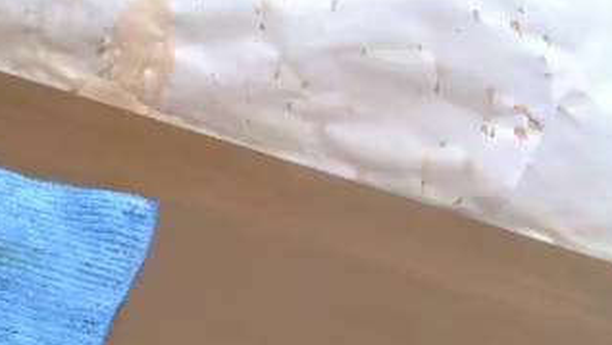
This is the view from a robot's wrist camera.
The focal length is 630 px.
[request] Tell me the distance between pixel x=8, y=29 and pixel x=368, y=251.
a) 716 millimeters
b) 393 millimeters
[reply] b) 393 millimeters
[request] Find which of pixel x=368, y=251 and pixel x=468, y=68 lies farther from the camera.
a) pixel x=468, y=68
b) pixel x=368, y=251
[reply] a) pixel x=468, y=68
[request] how far pixel x=54, y=145 from pixel x=231, y=164
a) 300 millimeters
b) 553 millimeters
c) 163 millimeters
[reply] c) 163 millimeters
